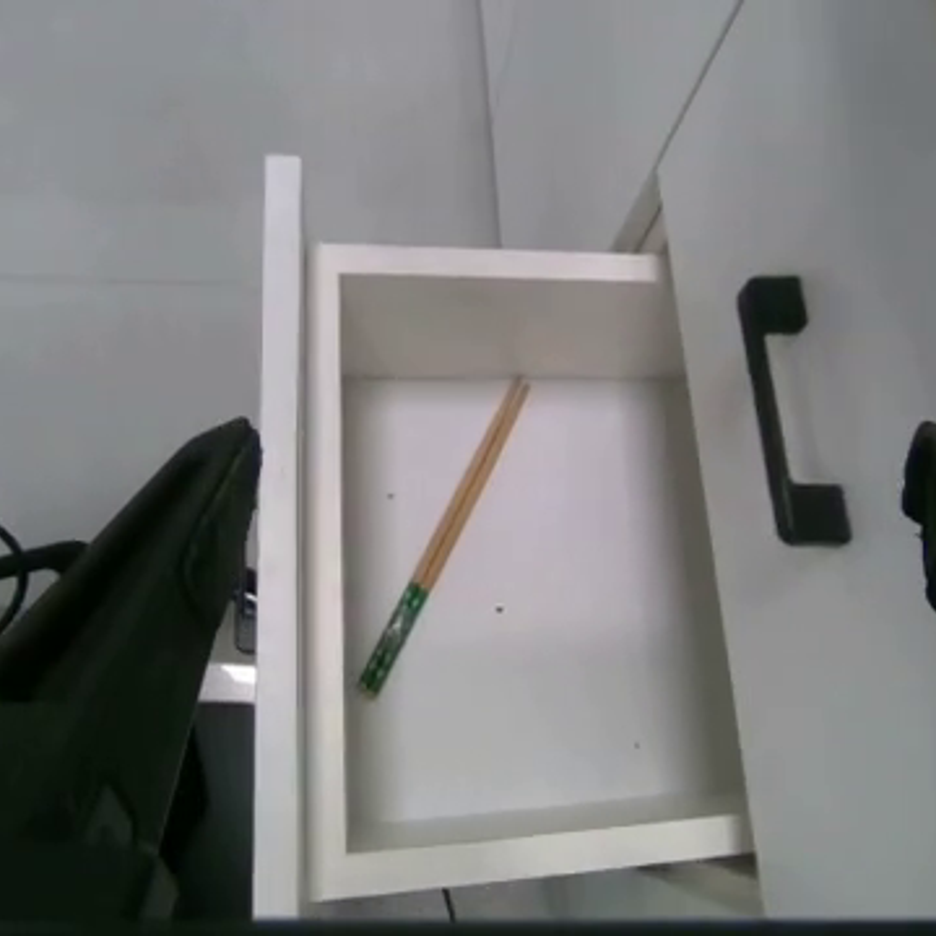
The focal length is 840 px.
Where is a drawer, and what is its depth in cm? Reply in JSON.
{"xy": [536, 763], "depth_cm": 52.2}
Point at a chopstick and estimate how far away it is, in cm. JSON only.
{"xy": [484, 464], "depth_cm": 57.5}
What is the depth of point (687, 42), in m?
0.42
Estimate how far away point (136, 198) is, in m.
1.04
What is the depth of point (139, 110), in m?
1.08
